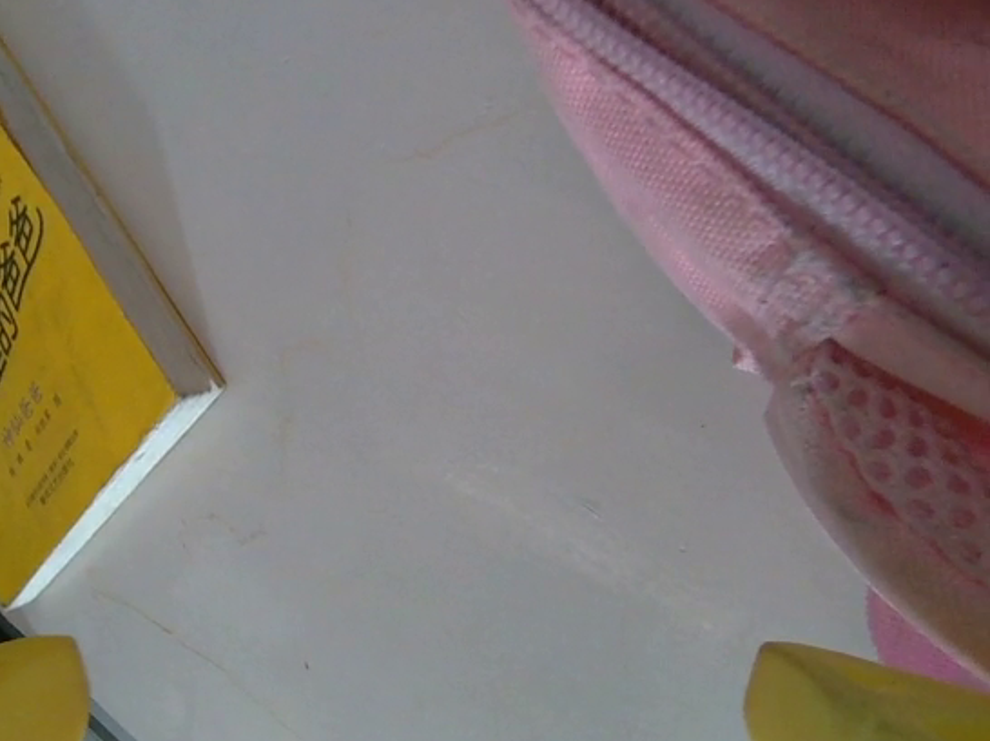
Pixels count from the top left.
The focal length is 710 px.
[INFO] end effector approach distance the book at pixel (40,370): 13.0 centimeters.
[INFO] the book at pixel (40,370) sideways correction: Left 11.6 centimeters.
